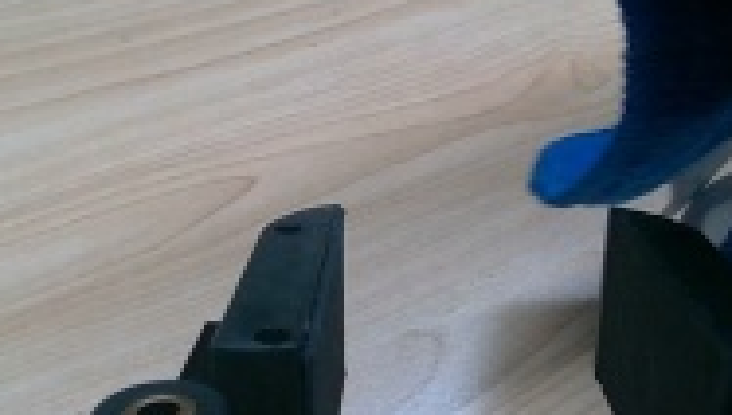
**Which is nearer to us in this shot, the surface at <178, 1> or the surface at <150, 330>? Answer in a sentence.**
Comparing the surface at <178, 1> and the surface at <150, 330>, the smaller distance from the camera belongs to the surface at <150, 330>.

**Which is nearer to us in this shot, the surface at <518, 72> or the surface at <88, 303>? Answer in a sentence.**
Comparing the surface at <518, 72> and the surface at <88, 303>, the smaller distance from the camera belongs to the surface at <88, 303>.

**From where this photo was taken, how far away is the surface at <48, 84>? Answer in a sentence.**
The surface at <48, 84> is at a depth of 0.241 meters.

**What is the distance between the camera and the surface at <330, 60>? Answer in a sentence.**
Seen from the camera, the surface at <330, 60> lies at a depth of 0.252 meters.

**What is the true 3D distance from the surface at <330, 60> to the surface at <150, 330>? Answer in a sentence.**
Taking depth into account, the surface at <330, 60> and the surface at <150, 330> are 0.103 meters apart.

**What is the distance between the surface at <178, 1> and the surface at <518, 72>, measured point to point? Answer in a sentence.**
The distance of the surface at <178, 1> from the surface at <518, 72> is about 0.108 meters.

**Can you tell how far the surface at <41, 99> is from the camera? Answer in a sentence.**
In camera coordinates, the surface at <41, 99> has a depth of 0.237 meters.

